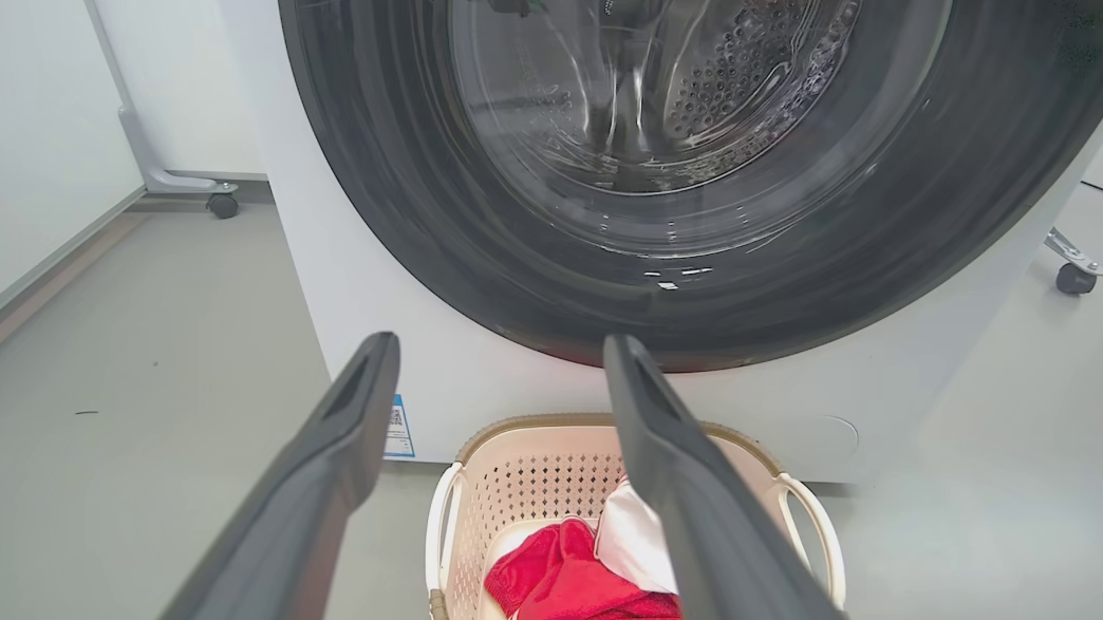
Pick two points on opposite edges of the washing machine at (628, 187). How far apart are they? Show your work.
Real size ~ 56.5 cm
Edge pixels: (273, 187), (1072, 187)
Apparent size = 1072 - 273 = 799 px
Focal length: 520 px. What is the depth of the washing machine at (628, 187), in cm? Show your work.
Depth = focal length * real size / apparent size = 520 * 56.5 / 799 = 36.8 cm
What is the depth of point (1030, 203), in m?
0.288
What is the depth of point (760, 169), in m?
0.382
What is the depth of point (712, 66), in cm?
35.6
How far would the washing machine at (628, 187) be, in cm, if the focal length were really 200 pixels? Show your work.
Depth = focal length * real size / apparent size = 200 * 56.5 / 799 = 14.1 cm
